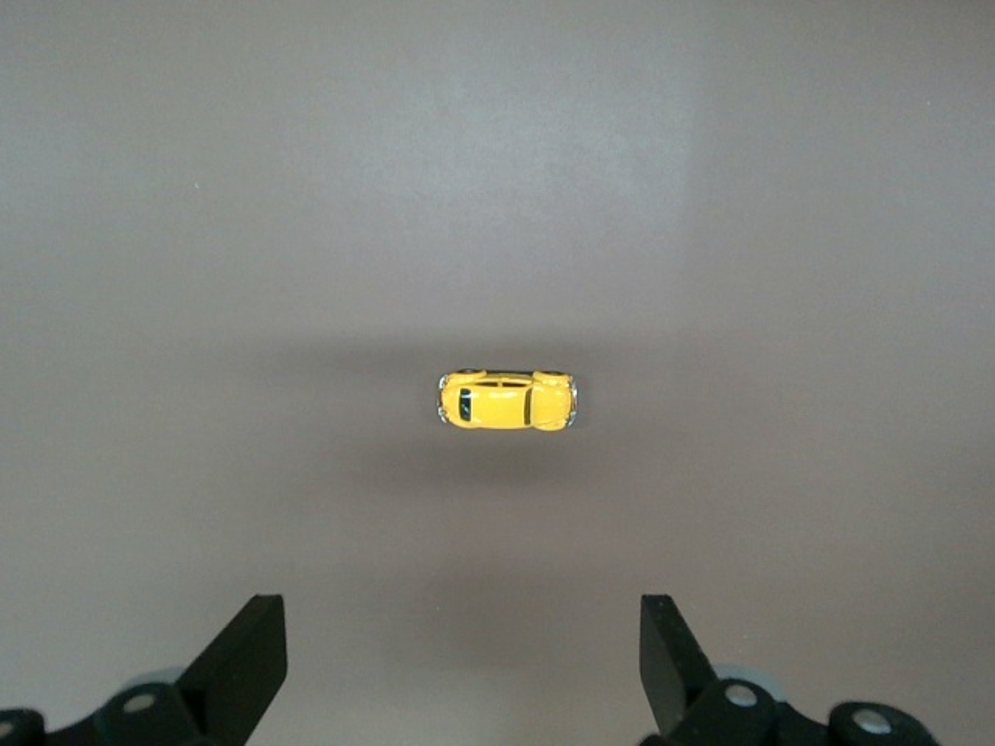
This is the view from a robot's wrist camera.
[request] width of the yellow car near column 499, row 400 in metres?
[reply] 0.046
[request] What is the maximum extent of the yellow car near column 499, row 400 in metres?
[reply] 0.111
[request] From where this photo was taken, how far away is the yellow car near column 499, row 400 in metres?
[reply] 0.474
